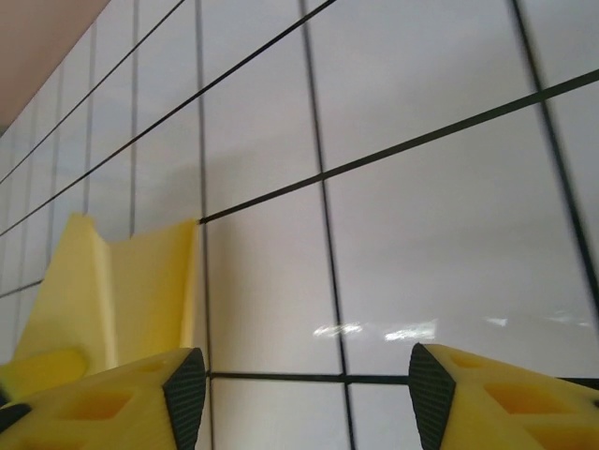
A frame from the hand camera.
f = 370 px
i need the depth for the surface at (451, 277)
14.8 centimeters
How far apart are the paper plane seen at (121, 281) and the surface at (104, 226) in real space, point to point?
17.2 centimeters
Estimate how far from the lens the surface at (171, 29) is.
31.8 centimeters
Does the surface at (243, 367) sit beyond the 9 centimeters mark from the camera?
Yes
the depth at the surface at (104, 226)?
35.2 centimeters
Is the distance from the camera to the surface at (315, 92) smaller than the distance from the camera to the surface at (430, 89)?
No
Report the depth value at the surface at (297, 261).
19.8 centimeters
